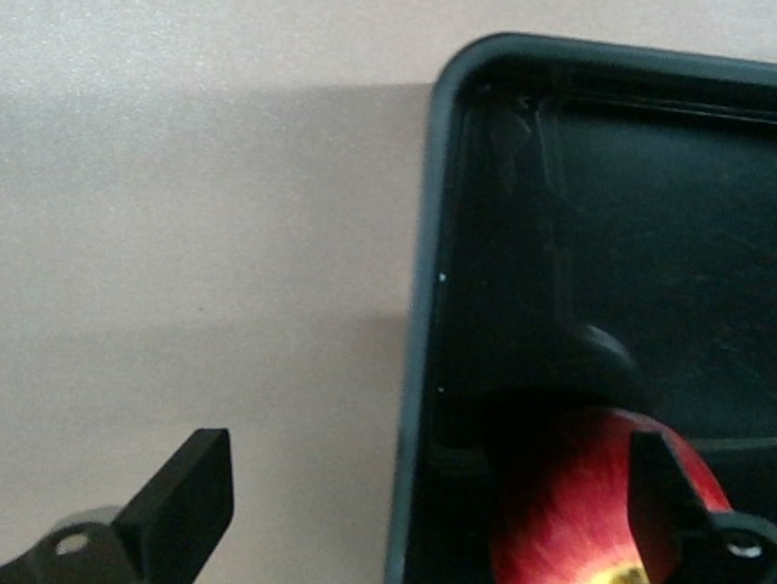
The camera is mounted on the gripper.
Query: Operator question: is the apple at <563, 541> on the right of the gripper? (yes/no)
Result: Yes.
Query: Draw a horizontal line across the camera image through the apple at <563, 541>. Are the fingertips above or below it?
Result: Above.
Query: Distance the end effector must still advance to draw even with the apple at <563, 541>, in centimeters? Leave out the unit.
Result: 1.3
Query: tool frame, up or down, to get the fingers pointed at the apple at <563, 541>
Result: down
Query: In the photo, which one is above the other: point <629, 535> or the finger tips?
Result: The finger tips.
